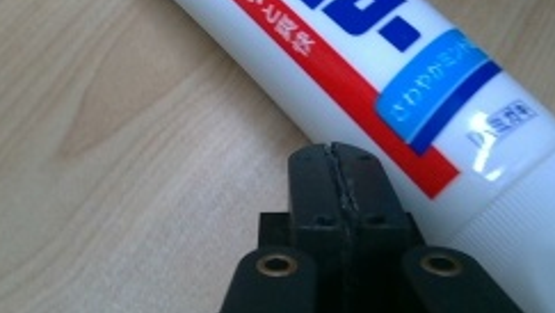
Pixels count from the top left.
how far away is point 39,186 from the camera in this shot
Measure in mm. Roughly 122 mm.
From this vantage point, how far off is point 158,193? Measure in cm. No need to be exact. 12 cm from the camera.
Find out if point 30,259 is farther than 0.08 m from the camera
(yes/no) Yes
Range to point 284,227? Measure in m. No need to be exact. The camera is 0.09 m from point 284,227.
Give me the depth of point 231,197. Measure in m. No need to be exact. Looks like 0.12 m.
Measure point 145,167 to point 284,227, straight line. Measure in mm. Close to 53 mm.
